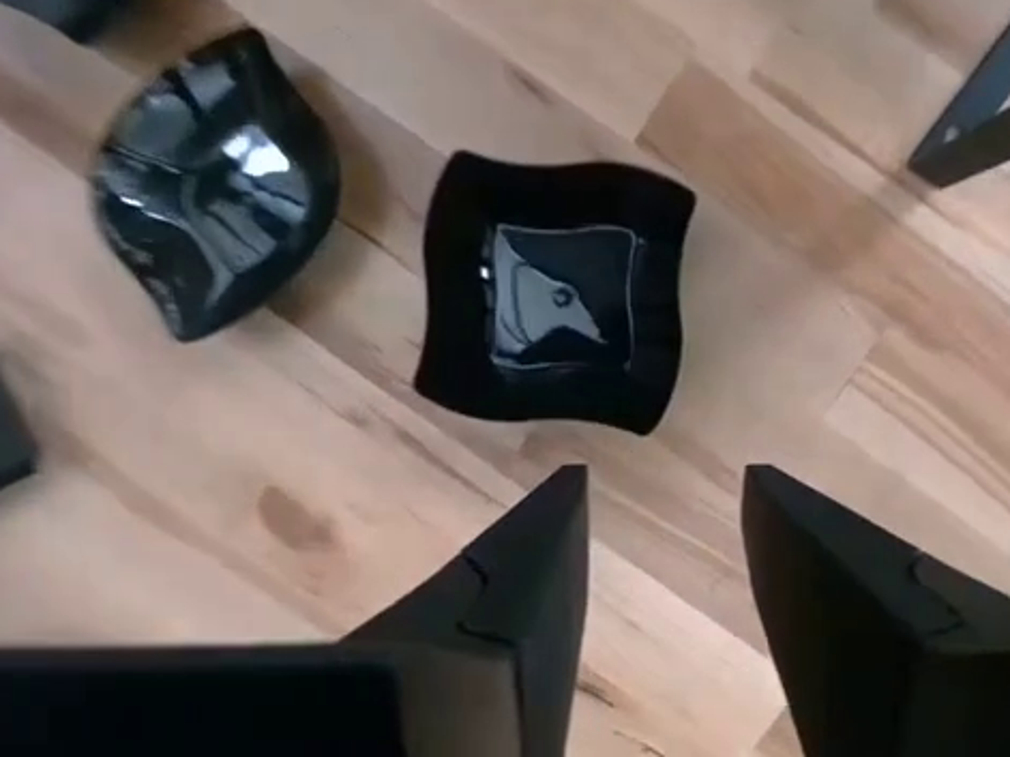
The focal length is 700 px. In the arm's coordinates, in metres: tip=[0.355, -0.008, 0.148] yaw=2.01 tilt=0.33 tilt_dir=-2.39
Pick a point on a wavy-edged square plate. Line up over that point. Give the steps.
Wavy-edged square plate: at (556, 297)
Spot straight below the gripper: (681, 399)
Error right in the image: about -0.047 m
Error up in the image: about 0.040 m
Image right, in the arm's axes = (cos(yaw), sin(yaw)) = (cos(2.01), sin(2.01)) = (-0.425, 0.905)
Image up, in the arm's axes = (-sin(yaw), cos(yaw)) = (-0.905, -0.425)
Move = error right * image right + error up * image up = -0.047 * (-0.425, 0.905) + 0.040 * (-0.905, -0.425) = (-0.016, -0.060) m
Target = tip + move = (0.355, -0.008) + (-0.016, -0.060) = (0.339, -0.068) m
Length of the move = sqrt((-0.016)^2 + (-0.060)^2) = 0.062 m
Lined up already (within 0.02 m)? 0.062 >= 0.02, so no
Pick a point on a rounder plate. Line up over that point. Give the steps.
Rounder plate: at (213, 181)
Spot straight below the gripper: (681, 399)
Error right in the image: about -0.166 m
Error up in the image: about 0.080 m
Image right, in the arm's axes = (cos(yaw), sin(yaw)) = (cos(2.01), sin(2.01)) = (-0.425, 0.905)
Image up, in the arm's axes = (-sin(yaw), cos(yaw)) = (-0.905, -0.425)
Move = error right * image right + error up * image up = -0.166 * (-0.425, 0.905) + 0.080 * (-0.905, -0.425) = (-0.002, -0.184) m
Target = tip + move = (0.355, -0.008) + (-0.002, -0.184) = (0.353, -0.192) m
Length of the move = sqrt((-0.002)^2 + (-0.184)^2) = 0.184 m
Lined up already (within 0.02 m)? 0.184 >= 0.02, so no
